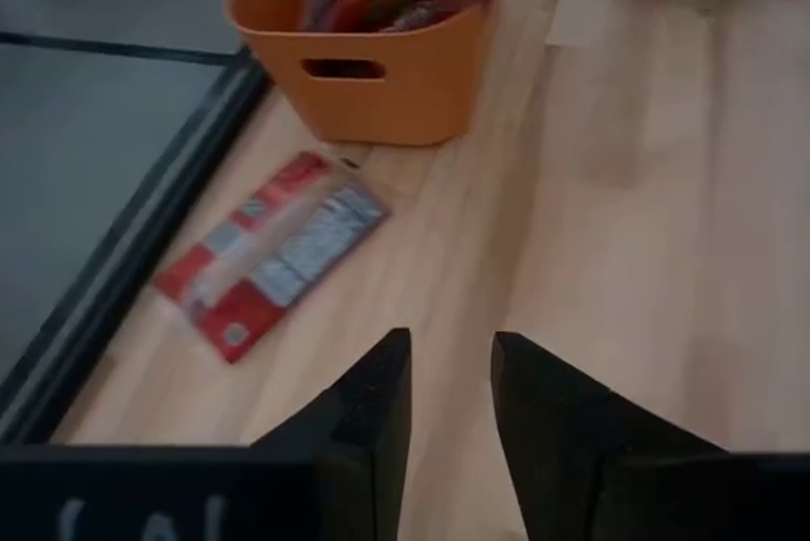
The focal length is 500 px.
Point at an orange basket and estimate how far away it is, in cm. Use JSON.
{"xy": [407, 107], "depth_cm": 36.6}
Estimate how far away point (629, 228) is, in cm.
34.6
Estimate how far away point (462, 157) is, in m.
0.401
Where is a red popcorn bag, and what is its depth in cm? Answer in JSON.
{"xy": [253, 265], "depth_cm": 36.3}
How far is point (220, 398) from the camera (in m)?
0.330
